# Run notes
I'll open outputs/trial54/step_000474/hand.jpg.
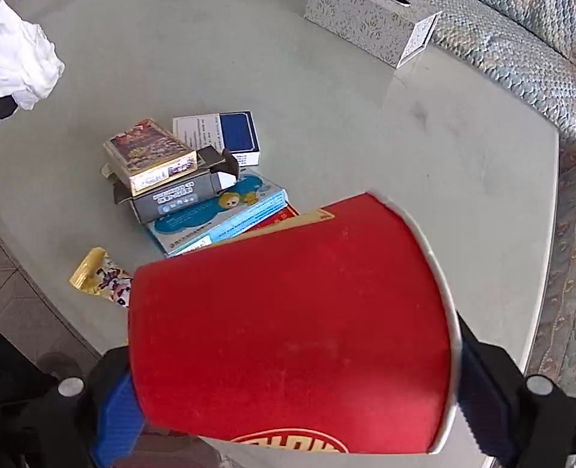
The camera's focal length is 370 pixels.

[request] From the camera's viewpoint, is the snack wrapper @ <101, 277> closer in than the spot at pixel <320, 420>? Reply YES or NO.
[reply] NO.
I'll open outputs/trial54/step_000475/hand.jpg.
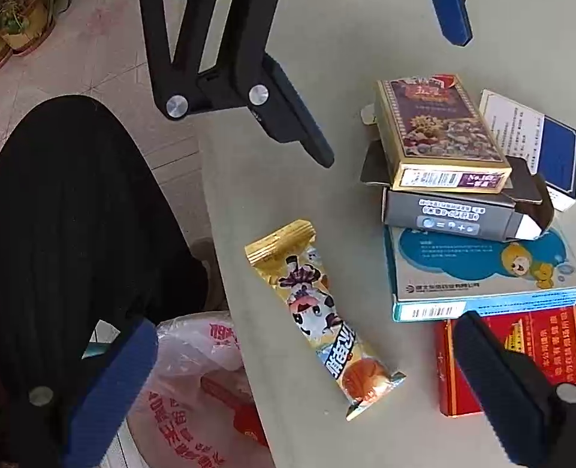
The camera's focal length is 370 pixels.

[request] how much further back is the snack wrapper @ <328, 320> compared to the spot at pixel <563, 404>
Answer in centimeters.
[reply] 12.4 centimetres.
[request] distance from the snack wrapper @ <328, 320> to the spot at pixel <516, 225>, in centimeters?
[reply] 11.1 centimetres.
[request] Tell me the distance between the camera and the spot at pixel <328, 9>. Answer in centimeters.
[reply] 29.7 centimetres.
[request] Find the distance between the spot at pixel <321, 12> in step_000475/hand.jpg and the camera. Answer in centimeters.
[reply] 29.7 centimetres.
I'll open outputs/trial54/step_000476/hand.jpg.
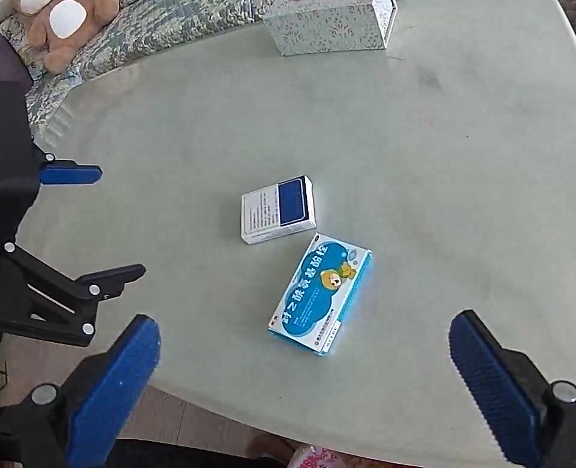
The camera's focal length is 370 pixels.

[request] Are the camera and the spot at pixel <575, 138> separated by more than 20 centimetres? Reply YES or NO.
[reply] YES.
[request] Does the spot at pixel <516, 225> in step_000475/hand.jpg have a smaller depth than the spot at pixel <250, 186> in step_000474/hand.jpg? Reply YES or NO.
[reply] YES.
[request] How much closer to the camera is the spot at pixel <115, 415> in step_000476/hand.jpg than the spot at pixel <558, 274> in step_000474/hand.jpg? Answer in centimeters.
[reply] 50.1 centimetres.
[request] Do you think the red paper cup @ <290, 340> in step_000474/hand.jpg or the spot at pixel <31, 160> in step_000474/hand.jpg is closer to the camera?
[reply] The red paper cup @ <290, 340> in step_000474/hand.jpg.
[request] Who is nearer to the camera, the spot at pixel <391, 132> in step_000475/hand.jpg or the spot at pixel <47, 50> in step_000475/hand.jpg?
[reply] The spot at pixel <391, 132> in step_000475/hand.jpg.
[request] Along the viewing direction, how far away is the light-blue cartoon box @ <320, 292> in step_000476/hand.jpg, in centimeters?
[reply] 35.5 centimetres.
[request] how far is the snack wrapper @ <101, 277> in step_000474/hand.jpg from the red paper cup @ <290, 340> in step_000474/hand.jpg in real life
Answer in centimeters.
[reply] 22.8 centimetres.
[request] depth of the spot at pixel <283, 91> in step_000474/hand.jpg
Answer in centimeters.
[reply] 44.1 centimetres.
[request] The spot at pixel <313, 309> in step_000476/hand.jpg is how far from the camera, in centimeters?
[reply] 34.9 centimetres.
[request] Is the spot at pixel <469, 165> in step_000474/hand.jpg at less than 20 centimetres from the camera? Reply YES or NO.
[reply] NO.
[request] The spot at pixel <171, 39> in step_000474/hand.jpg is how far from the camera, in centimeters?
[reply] 46.9 centimetres.
